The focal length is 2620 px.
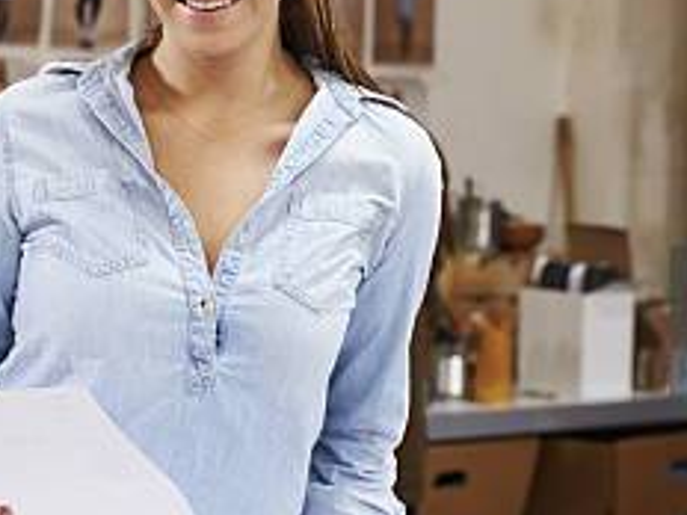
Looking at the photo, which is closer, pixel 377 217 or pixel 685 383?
pixel 377 217

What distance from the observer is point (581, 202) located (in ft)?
18.8

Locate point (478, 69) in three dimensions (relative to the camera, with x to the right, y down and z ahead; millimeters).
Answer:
(285, -399, 5539)

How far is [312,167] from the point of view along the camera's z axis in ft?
7.86

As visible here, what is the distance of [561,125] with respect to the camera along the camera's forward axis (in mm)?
5712

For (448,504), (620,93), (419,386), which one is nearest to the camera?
(419,386)

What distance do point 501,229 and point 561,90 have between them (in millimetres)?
750

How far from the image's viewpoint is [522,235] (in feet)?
16.6

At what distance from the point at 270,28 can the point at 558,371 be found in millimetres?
2601

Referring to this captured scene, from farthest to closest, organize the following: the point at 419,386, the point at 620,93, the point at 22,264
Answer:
the point at 620,93, the point at 419,386, the point at 22,264

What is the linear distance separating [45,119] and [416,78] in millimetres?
3098

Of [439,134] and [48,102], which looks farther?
[439,134]

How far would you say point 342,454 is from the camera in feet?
8.13

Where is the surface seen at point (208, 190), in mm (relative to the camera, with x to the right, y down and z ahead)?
(-122, -61, 2381)

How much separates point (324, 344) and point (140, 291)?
0.18 metres

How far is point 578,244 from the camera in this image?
5251 mm

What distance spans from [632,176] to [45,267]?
353cm

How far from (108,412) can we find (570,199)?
349 cm

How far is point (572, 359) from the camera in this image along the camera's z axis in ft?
16.1

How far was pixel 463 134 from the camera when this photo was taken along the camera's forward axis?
217 inches

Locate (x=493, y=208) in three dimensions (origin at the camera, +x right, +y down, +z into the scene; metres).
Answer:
(0.29, -0.09, 5.10)

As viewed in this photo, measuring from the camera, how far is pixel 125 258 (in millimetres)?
2324
